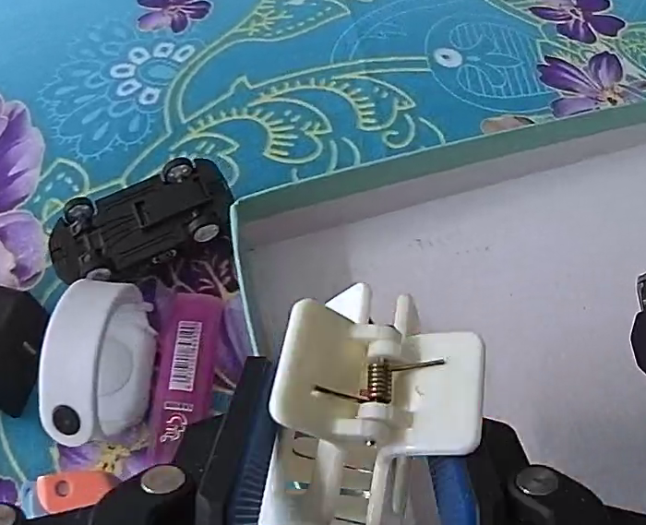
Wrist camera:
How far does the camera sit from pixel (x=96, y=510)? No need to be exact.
0.07 meters, roughly.
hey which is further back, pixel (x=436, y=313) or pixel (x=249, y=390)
Pixel (x=436, y=313).
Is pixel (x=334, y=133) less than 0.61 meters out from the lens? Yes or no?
yes
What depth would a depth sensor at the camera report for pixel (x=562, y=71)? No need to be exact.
Somewhere near 0.28 meters.
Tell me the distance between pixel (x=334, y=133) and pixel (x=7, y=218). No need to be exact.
0.16 meters
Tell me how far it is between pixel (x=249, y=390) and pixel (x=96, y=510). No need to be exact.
About 0.04 meters apart.
